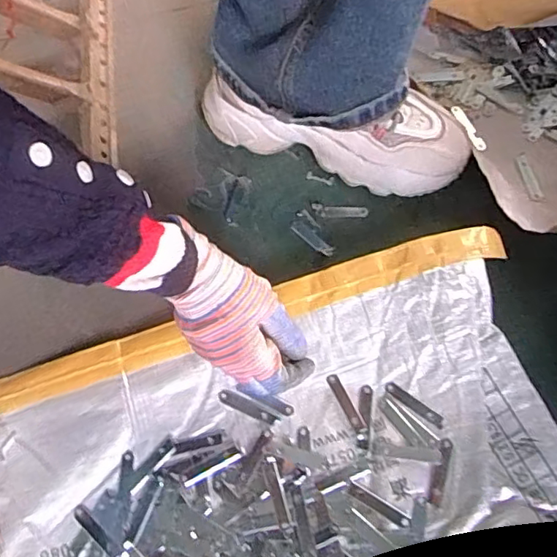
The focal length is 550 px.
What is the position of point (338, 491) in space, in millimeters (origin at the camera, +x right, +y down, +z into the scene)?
(46, 163, 425)

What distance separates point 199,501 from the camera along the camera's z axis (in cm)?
42.6

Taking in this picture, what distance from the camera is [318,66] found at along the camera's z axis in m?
0.411

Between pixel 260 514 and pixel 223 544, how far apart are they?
0.035 m

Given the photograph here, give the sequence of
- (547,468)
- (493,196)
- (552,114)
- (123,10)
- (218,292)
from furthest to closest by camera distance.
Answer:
(123,10), (552,114), (493,196), (547,468), (218,292)

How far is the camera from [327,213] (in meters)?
0.528

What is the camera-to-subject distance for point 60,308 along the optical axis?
1.618ft

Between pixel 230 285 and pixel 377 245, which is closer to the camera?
pixel 230 285

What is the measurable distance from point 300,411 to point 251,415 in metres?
0.040

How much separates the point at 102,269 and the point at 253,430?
198 millimetres

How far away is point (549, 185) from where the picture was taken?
53.4 cm

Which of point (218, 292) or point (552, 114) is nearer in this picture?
point (218, 292)

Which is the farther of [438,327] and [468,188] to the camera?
[468,188]

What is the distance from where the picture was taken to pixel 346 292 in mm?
464

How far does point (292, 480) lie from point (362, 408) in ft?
0.262

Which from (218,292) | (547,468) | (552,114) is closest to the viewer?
(218,292)

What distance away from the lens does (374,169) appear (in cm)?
51.0

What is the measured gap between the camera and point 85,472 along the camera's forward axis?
1.439 ft

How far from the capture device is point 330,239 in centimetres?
51.5

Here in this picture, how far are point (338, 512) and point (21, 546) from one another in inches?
9.47

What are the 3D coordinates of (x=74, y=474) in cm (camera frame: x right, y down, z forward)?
(-16.1, 15.4, 43.8)

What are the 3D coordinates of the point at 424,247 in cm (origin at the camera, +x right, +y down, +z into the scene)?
(12.3, -2.6, 46.9)

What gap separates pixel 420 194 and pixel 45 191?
352mm
